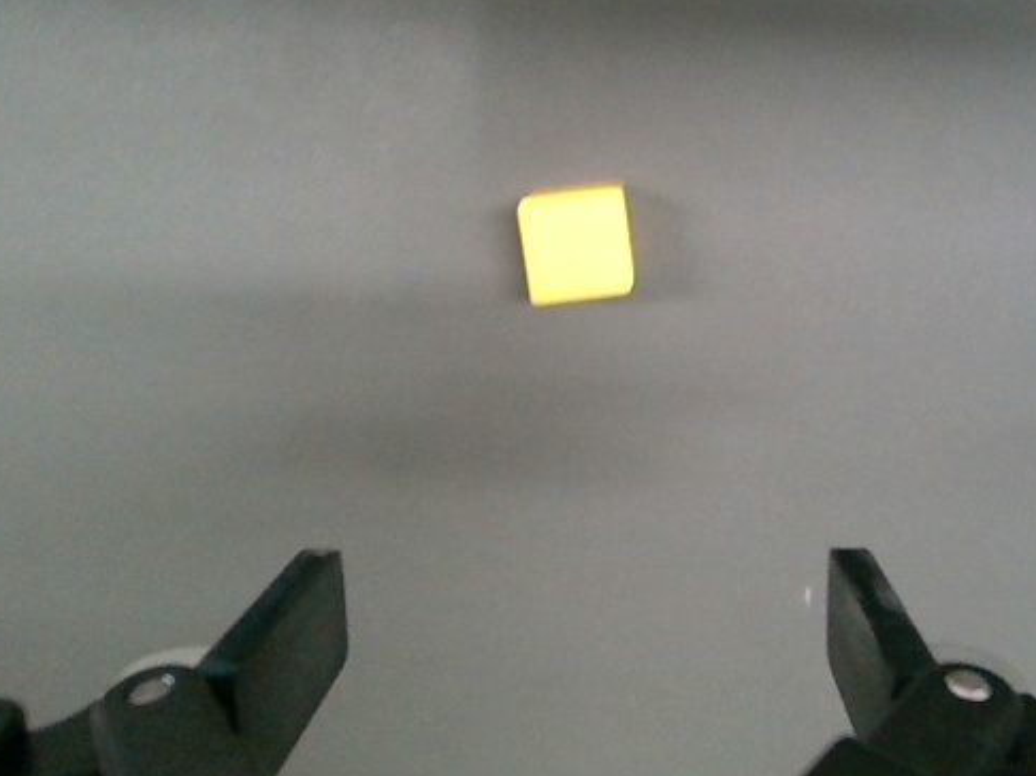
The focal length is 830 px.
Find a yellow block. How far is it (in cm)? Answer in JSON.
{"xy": [572, 229], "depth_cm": 39.1}
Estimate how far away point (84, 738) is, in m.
0.103
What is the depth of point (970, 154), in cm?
43.5
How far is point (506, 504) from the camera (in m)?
0.471
